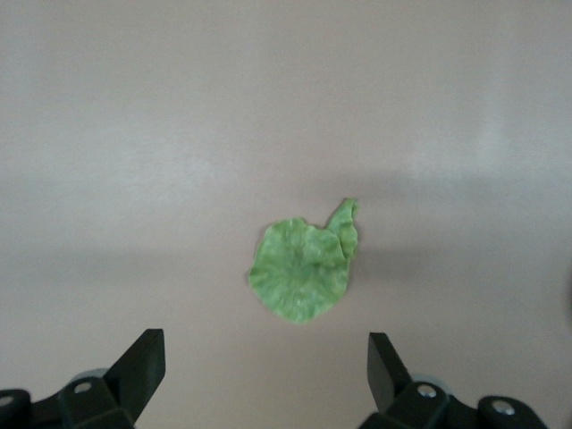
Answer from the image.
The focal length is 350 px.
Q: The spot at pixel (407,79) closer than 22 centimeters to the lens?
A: no
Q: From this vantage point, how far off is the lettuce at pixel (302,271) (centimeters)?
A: 40.1 centimeters
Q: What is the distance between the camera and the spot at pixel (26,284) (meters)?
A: 0.400 meters
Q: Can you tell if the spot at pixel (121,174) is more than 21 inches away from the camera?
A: no
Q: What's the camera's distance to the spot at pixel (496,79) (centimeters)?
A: 39.0 centimeters
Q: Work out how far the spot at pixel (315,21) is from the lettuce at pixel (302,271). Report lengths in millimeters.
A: 279 millimeters
